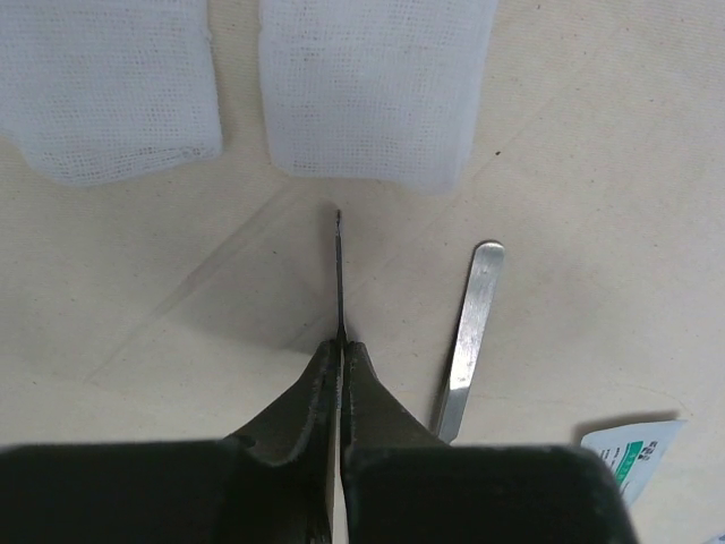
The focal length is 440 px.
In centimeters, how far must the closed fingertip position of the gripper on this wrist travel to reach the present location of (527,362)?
6.9

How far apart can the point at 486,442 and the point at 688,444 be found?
10.7 centimetres

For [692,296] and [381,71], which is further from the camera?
[692,296]

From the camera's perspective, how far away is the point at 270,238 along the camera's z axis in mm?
122

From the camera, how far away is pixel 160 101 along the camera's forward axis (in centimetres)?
9.8

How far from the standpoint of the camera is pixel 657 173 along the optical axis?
0.125 m

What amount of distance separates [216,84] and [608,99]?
9.6 centimetres

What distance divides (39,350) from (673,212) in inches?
7.82

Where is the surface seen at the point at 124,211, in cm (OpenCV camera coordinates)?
(-6.3, -1.6, 11.2)

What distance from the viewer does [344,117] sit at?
105 millimetres

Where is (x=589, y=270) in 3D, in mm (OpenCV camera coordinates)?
(71, -2, 142)

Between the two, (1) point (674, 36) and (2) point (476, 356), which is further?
(2) point (476, 356)

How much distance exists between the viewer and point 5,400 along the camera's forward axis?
0.468 ft

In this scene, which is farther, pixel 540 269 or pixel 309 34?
pixel 540 269

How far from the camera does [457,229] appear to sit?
5.04 inches

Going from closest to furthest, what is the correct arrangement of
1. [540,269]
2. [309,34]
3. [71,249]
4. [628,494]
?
[309,34] → [71,249] → [540,269] → [628,494]

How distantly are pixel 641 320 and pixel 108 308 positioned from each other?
0.583 feet

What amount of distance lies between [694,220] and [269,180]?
13.0 cm

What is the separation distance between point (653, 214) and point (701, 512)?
0.748 feet

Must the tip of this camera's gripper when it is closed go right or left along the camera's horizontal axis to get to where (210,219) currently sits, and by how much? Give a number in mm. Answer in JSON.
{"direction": "left", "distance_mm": 34}

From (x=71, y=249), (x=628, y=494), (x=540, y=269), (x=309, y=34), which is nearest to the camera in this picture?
(x=309, y=34)

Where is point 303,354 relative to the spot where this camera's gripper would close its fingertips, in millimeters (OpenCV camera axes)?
(-14, 2, -1)

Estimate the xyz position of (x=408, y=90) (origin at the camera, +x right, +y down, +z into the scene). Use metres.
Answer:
(0.009, -0.044, 0.104)

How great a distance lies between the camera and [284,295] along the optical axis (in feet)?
0.438

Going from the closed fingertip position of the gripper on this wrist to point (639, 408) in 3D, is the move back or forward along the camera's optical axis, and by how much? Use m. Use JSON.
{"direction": "forward", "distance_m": 0.041}

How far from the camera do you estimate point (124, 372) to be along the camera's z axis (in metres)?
0.142

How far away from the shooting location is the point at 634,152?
0.397ft
